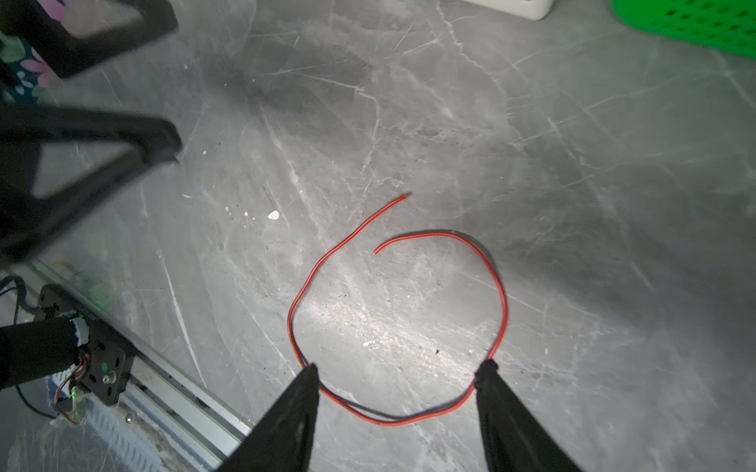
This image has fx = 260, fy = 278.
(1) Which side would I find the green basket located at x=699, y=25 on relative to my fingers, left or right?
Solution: Right.
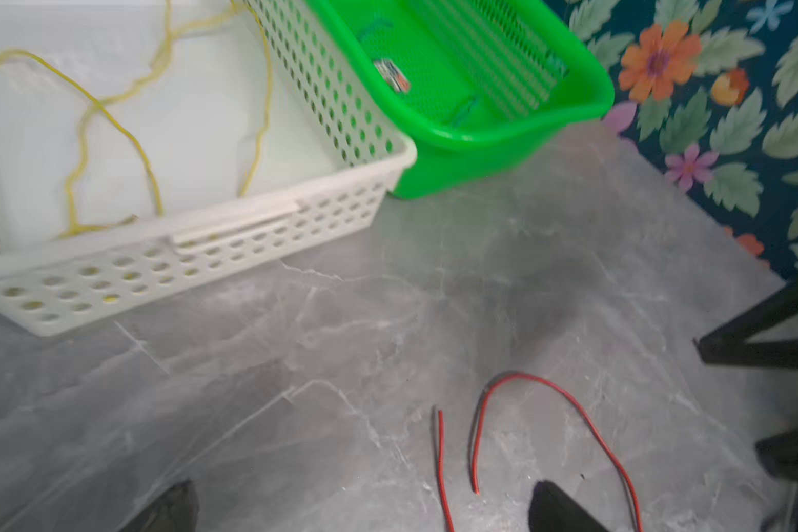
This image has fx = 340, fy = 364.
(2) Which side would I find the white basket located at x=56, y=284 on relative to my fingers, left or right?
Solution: Left.
